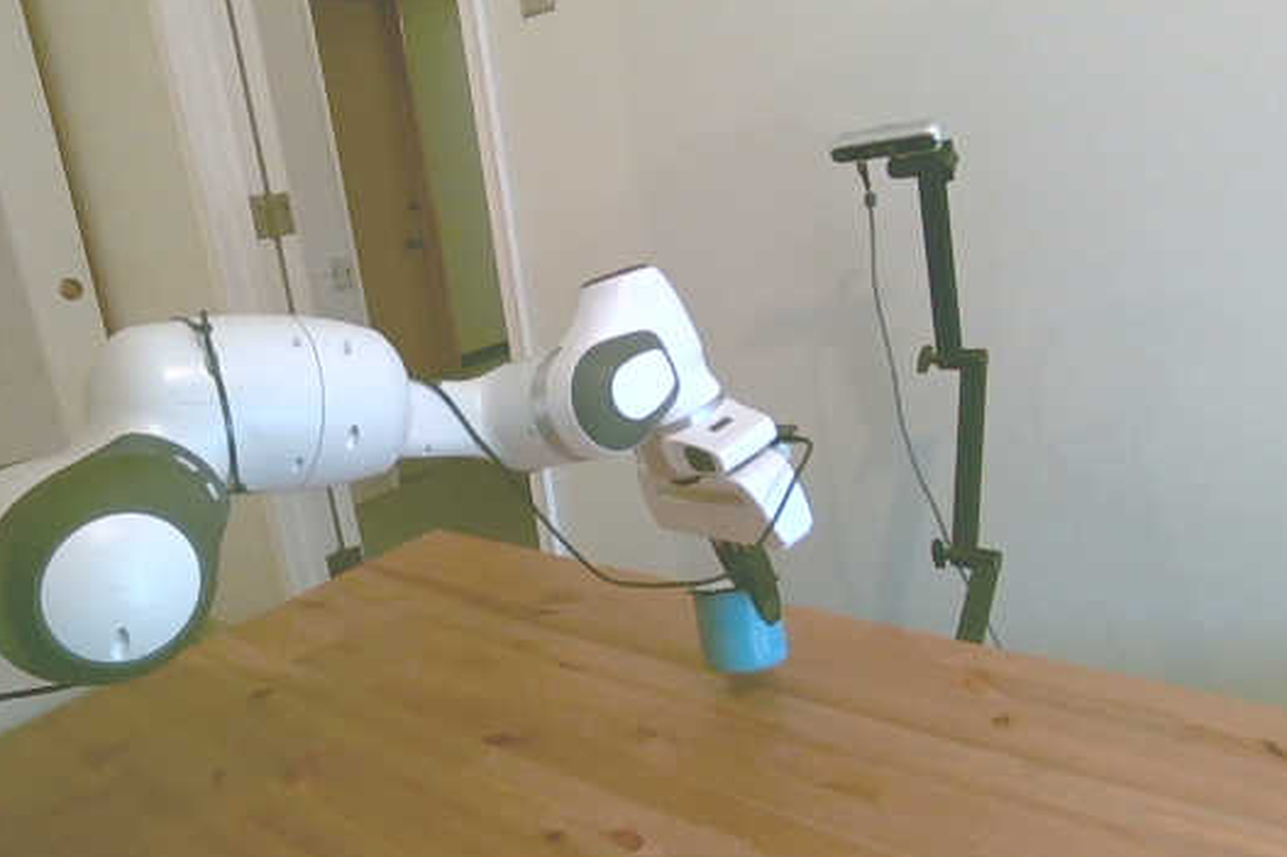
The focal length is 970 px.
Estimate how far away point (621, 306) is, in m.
0.761
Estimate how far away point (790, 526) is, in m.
0.765
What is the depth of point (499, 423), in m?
0.780
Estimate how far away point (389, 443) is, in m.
0.590
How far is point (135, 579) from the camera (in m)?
0.432
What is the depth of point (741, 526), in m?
0.811
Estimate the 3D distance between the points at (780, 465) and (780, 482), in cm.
1.4
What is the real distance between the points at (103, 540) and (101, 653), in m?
0.050
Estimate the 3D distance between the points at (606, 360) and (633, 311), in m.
0.065
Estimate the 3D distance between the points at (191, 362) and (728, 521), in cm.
46.9
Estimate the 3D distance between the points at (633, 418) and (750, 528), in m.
0.157
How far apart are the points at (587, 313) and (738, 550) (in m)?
0.254
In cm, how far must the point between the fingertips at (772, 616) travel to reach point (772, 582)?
3.9
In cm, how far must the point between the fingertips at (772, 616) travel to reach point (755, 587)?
4.5
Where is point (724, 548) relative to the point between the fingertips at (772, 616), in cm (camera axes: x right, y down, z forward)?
-4.7, -6.4, -1.4
